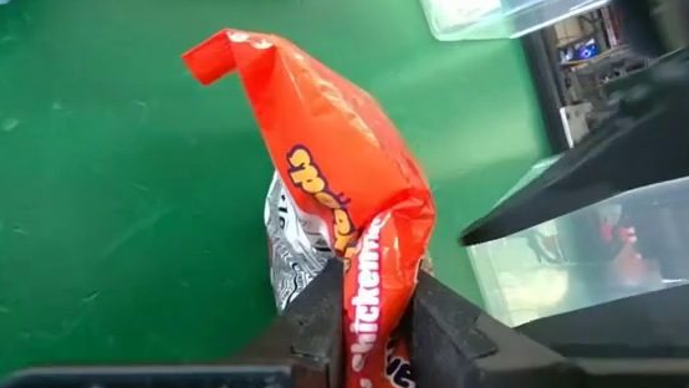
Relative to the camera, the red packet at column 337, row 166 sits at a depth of 89 mm.
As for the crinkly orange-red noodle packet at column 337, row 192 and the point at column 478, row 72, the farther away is the point at column 478, row 72.
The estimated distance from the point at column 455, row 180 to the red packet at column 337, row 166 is 186 mm.
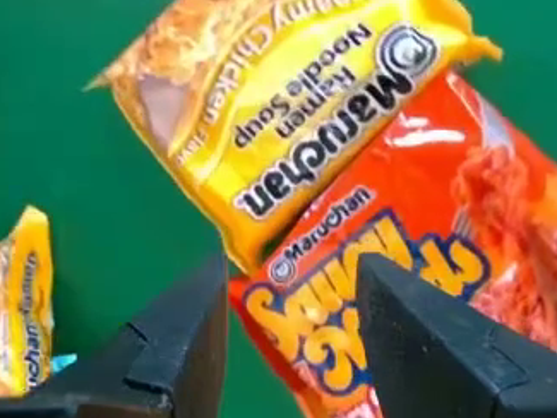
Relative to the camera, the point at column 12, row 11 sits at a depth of 302 mm.
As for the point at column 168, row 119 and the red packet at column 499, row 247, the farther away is the point at column 168, row 119.
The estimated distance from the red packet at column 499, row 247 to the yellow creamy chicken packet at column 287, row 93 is 100 mm.
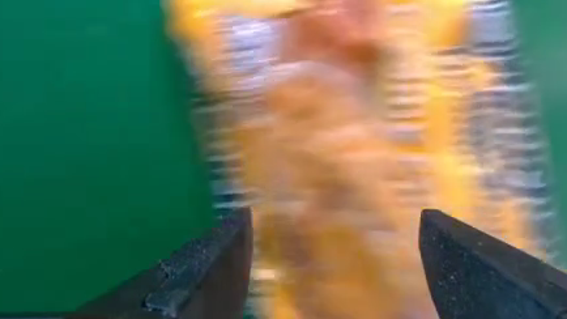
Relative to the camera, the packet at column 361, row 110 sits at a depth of 107 mm.
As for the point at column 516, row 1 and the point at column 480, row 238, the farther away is the point at column 516, row 1.
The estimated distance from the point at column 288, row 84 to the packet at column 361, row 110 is 20 mm.
